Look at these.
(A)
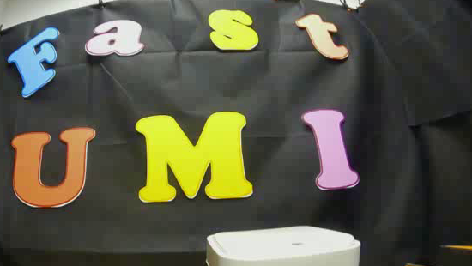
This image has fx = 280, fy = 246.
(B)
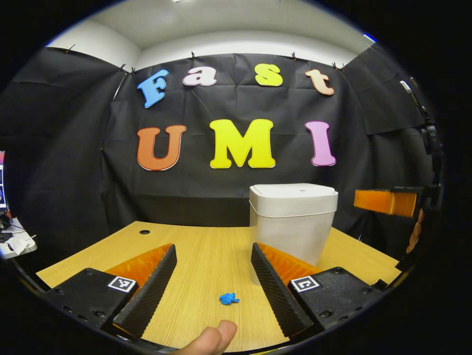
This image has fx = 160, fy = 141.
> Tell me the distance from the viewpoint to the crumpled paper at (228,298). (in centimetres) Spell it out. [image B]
Twenty-five centimetres.
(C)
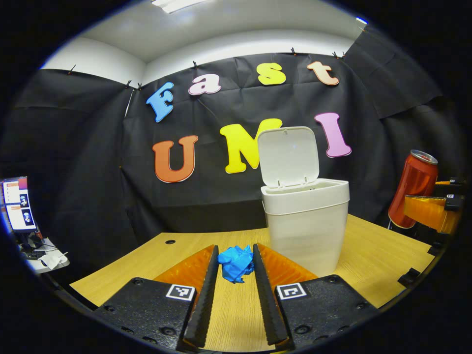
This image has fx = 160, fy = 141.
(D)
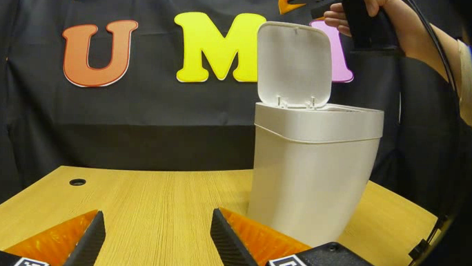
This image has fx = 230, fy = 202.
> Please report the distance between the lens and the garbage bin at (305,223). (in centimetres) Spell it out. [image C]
Twenty-five centimetres.
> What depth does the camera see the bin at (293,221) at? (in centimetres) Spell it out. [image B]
Twenty-seven centimetres.
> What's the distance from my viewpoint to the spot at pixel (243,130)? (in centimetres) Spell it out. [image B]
Seventy-eight centimetres.
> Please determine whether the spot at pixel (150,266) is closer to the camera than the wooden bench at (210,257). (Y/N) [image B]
Y.
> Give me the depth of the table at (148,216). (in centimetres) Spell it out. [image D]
Forty centimetres.
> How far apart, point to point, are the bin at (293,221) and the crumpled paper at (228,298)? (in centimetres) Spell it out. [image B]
Twenty-four centimetres.
